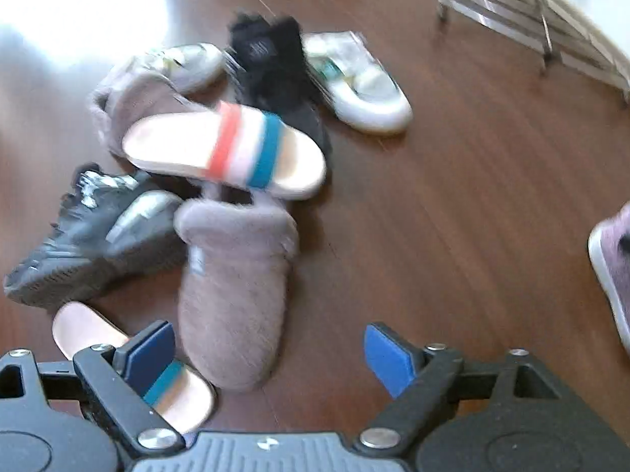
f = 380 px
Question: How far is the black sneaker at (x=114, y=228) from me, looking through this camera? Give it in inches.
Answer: 16.0

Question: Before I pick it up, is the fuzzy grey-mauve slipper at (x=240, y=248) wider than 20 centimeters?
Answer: no

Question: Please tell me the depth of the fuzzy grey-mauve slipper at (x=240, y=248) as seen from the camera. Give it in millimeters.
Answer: 370

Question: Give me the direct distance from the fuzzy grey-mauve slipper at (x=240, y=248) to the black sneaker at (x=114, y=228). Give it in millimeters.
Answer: 155

